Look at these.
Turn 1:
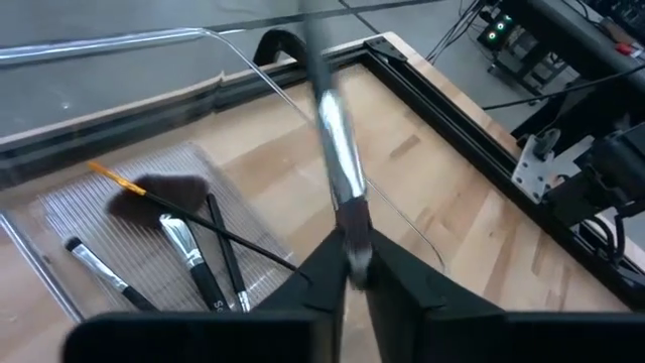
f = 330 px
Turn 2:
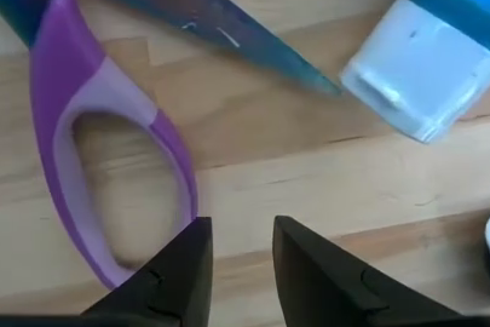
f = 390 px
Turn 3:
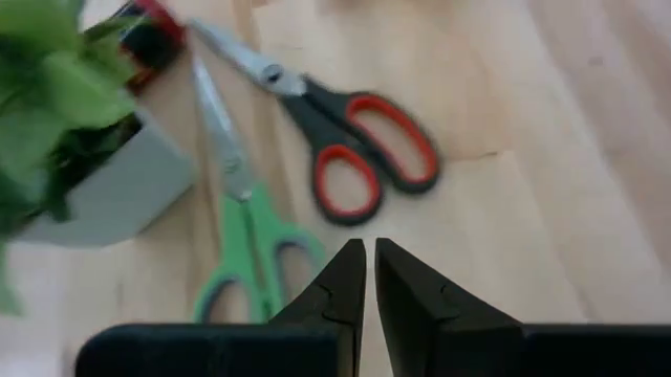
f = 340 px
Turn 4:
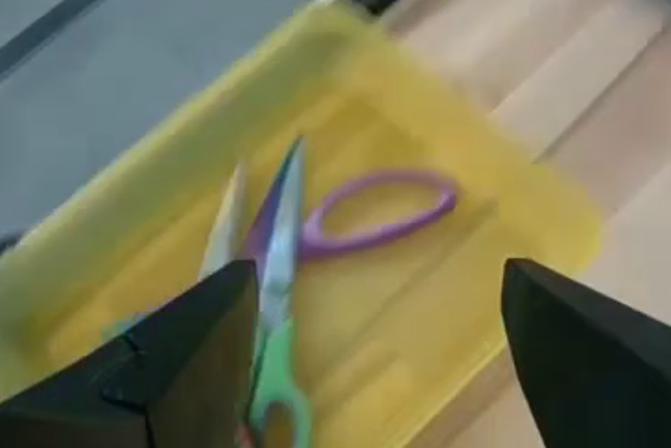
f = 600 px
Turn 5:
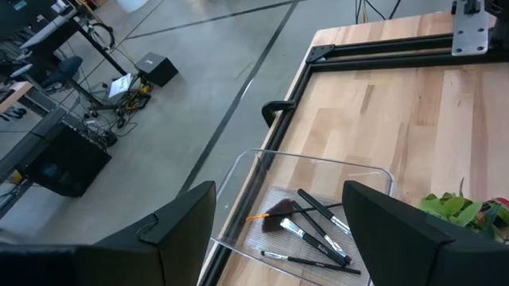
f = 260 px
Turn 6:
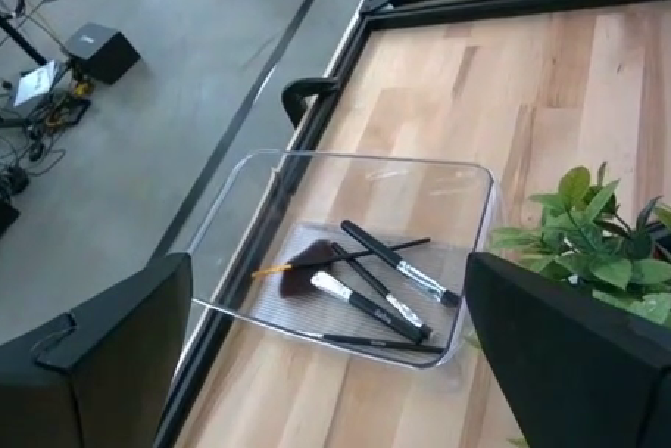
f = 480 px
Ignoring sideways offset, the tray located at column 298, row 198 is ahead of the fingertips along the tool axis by 406 mm.
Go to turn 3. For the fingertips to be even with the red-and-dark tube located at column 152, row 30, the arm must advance 120 mm.
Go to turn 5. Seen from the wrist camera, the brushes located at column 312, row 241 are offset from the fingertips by 74 mm right.
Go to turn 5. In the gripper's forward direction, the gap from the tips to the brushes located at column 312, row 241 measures 220 mm.
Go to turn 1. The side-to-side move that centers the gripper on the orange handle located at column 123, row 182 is 152 mm left.
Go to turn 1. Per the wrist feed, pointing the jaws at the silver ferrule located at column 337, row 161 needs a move up.
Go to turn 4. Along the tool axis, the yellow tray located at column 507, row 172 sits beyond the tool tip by 188 mm.
